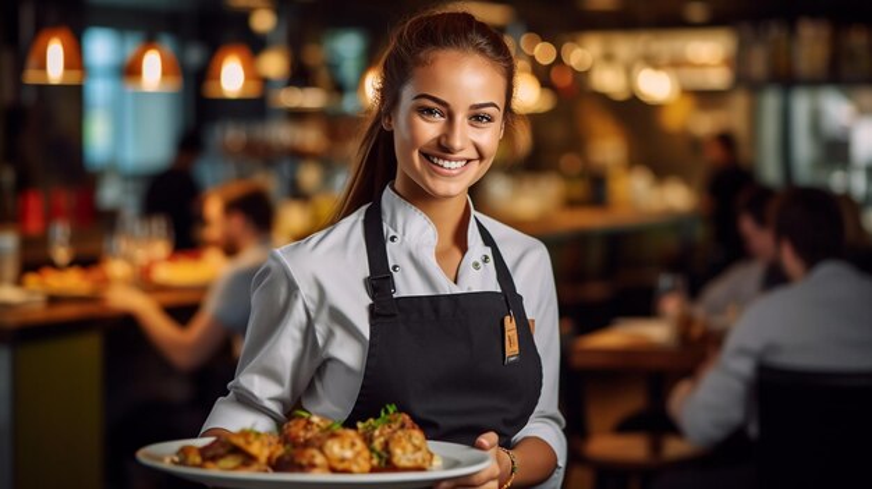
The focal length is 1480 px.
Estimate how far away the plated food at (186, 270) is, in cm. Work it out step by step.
Endpoints: (148, 269), (223, 269)
True size ≈ 36.0 cm
Size in the image = 223 − 148 = 75 px
Distance = focal length × true size / size in the image = 1480 × 36.0 / 75 = 710.4 cm
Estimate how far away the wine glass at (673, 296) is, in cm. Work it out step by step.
Endpoints: (671, 273), (671, 319)
True size ≈ 18.1 cm
Size in the image = 319 − 273 = 46 px
Distance = focal length × true size / size in the image = 1480 × 18.1 / 46 = 582.3 cm
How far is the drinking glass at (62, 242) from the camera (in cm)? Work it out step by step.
Endpoints: (57, 219), (62, 267)
True size ≈ 24.2 cm
Size in the image = √((62 − 57)² + (267 − 219)²) = 48 px
Distance = focal length × true size / size in the image = 1480 × 24.2 / 48 = 746.2 cm
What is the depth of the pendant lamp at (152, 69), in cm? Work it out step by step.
Endpoints: (123, 73), (182, 74)
True size ≈ 32.6 cm
Size in the image = √((182 − 123)² + (74 − 73)²) = 59 px
Distance = focal length × true size / size in the image = 1480 × 32.6 / 59 = 817.8 cm
